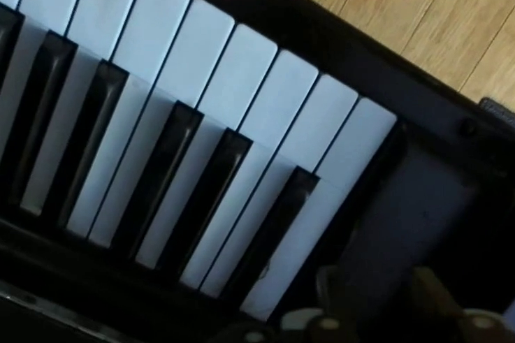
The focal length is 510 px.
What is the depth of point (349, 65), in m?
0.270
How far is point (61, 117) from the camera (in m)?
0.270
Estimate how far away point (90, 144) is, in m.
0.271
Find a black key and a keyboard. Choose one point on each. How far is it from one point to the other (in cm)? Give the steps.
Black key: at (56, 53), depth: about 25.0 cm
Keyboard: at (146, 149), depth: about 27.7 cm
Offset in the image plane: about 5.6 cm
Depth offset = 27.7 - 25.0 = 2.7 cm
Total distance = sqrt(offset in the image plane^2 + depth offset^2) = sqrt(5.6^2 + 2.7^2) = 6.2 cm
